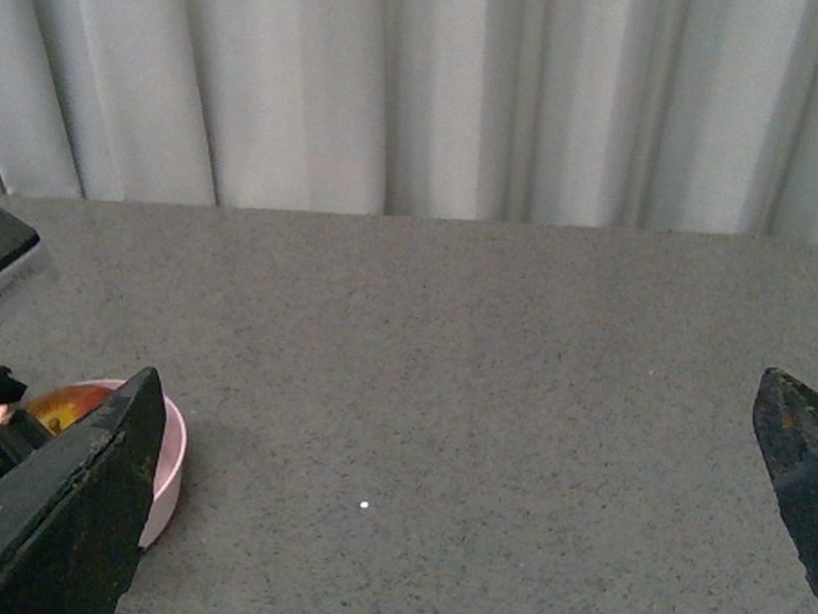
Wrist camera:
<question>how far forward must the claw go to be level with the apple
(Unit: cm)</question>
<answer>24.3 cm</answer>
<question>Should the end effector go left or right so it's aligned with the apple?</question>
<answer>Left</answer>
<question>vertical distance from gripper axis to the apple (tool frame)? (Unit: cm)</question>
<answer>Down by 24.5 cm</answer>
